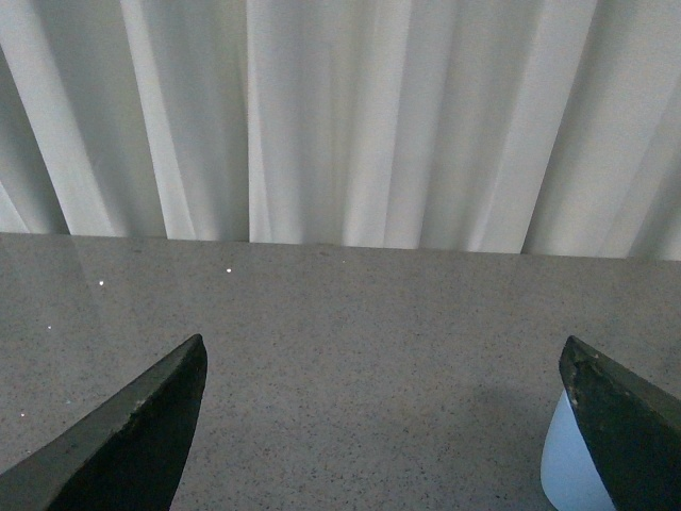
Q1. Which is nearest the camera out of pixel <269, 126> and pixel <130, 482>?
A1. From the camera's viewpoint, the closer of pixel <269, 126> and pixel <130, 482> is pixel <130, 482>.

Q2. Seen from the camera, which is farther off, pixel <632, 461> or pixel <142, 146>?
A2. Of pixel <632, 461> and pixel <142, 146>, the one with the larger depth is pixel <142, 146>.

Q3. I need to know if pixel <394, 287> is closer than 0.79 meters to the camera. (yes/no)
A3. yes

